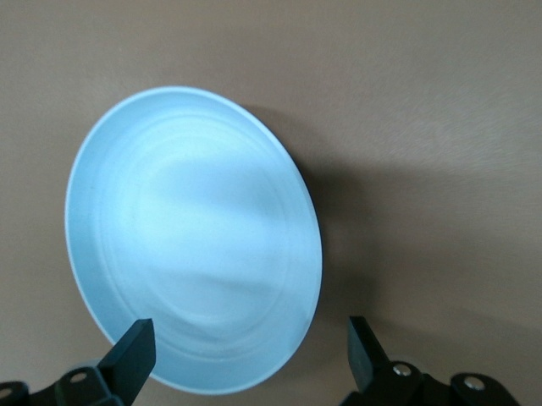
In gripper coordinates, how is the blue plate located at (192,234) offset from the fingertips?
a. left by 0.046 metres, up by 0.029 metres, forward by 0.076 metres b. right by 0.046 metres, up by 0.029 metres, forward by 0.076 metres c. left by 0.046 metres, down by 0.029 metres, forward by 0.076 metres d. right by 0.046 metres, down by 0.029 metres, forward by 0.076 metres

a.

